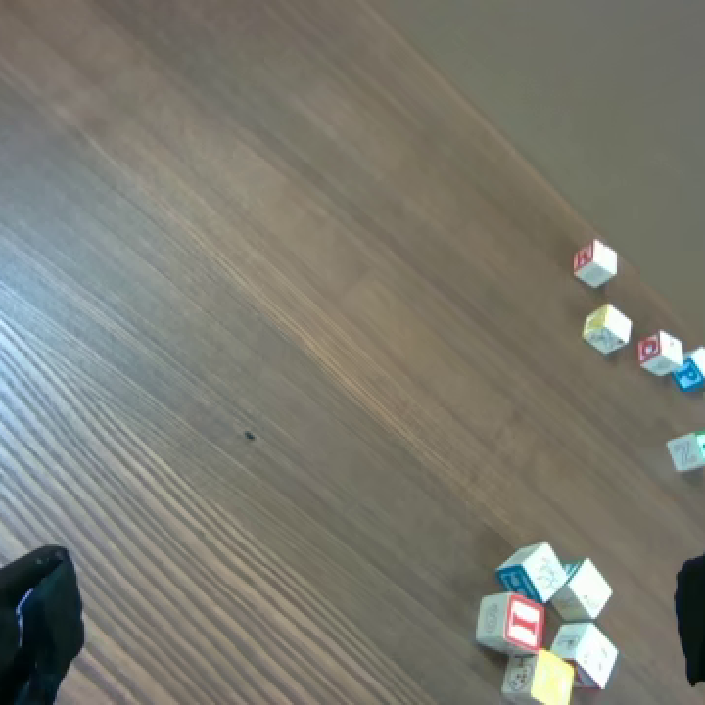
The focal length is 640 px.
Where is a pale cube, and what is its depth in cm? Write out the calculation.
Pixel: (531, 574)
Edges: (514, 553), (552, 592)
Apparent span = √((552 - 514)² + (592 - 553)²) = 54 px
Physical span ≈ 3.5 cm
Depth = focal length × physical span / apparent span = 640 × 3.5 / 54 = 41.5 cm
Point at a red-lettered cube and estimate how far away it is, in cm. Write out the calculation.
Pixel: (514, 615)
Edges: (478, 618), (544, 629)
Apparent span = √((544 - 478)² + (629 - 618)²) = 67 px
Physical span ≈ 4.2 cm
Depth = focal length × physical span / apparent span = 640 × 4.2 / 67 = 40.1 cm
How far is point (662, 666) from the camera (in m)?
0.480
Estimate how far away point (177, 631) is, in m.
0.329
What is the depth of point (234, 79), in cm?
51.2
